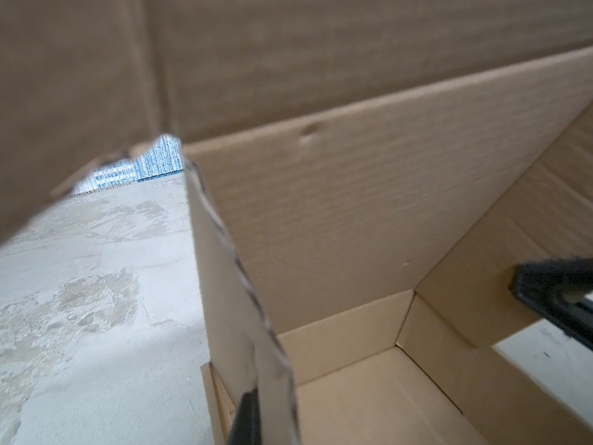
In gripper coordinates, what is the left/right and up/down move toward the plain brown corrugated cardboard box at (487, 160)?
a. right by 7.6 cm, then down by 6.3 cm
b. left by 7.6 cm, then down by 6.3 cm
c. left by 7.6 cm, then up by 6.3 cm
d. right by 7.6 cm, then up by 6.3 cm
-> d. right by 7.6 cm, then up by 6.3 cm
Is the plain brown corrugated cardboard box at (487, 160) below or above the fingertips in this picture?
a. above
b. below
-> a. above
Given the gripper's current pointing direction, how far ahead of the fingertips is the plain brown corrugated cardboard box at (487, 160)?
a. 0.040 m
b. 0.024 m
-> a. 0.040 m
